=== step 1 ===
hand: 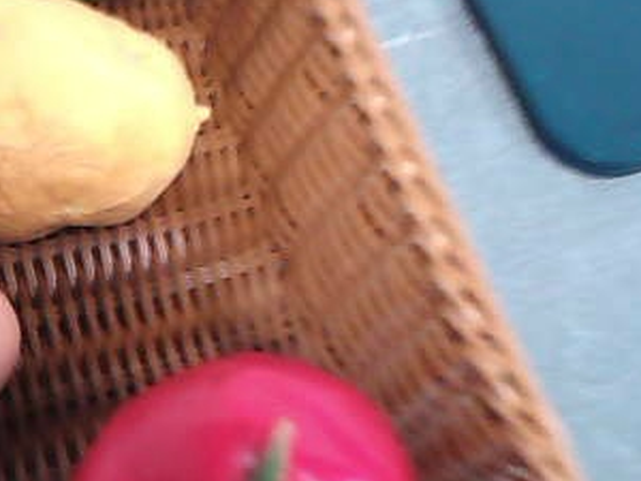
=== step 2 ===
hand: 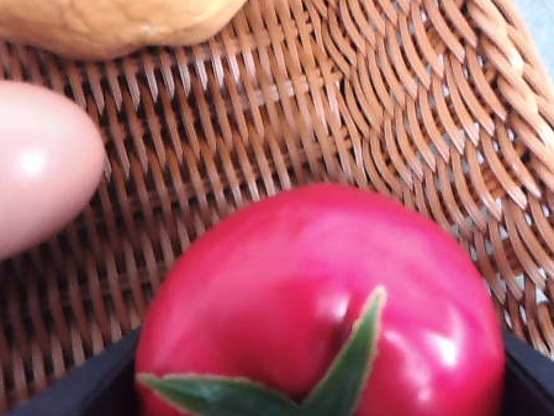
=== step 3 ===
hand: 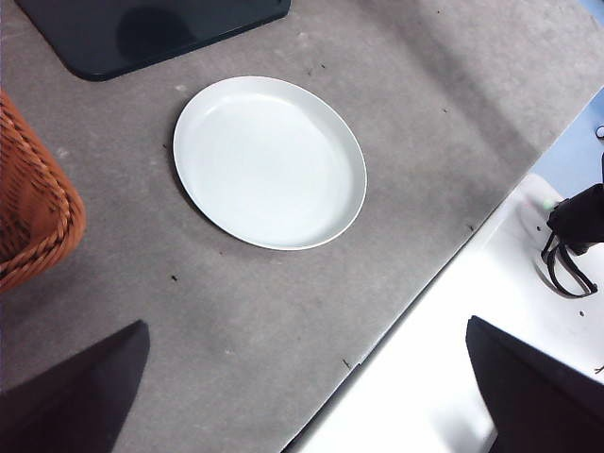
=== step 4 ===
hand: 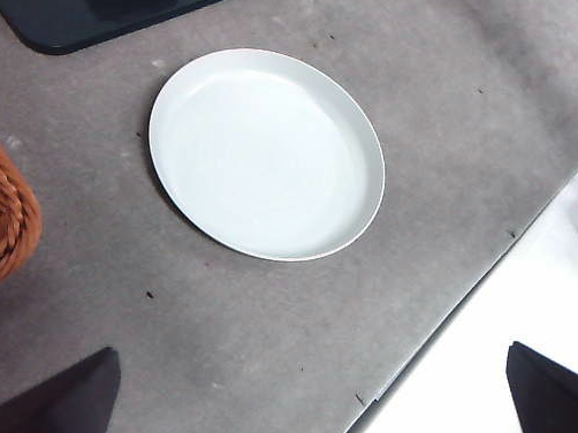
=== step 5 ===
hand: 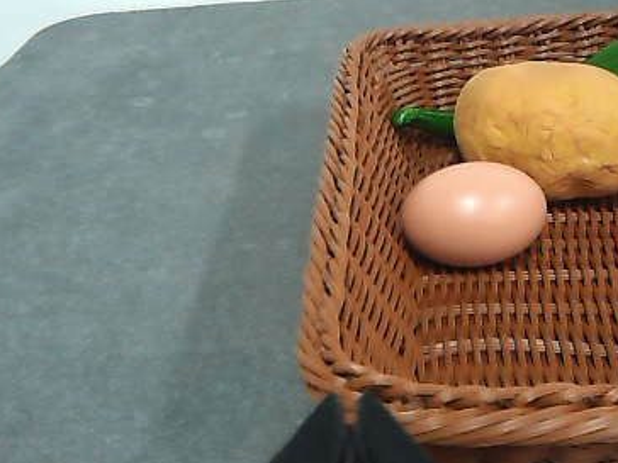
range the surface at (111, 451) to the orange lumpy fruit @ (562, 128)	21.9 cm
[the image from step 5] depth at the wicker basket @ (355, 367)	20.9 cm
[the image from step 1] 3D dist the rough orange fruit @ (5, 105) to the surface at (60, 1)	3.4 cm
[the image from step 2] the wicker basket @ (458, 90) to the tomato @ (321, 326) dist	8.7 cm
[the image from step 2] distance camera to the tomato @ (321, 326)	8.7 cm
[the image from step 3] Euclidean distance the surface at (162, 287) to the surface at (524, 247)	40.2 cm
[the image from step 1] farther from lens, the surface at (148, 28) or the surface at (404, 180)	the surface at (148, 28)
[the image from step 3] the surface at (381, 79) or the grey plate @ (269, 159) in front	the grey plate @ (269, 159)
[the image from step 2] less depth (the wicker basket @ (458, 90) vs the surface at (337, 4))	the wicker basket @ (458, 90)
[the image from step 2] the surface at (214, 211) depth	17.4 cm
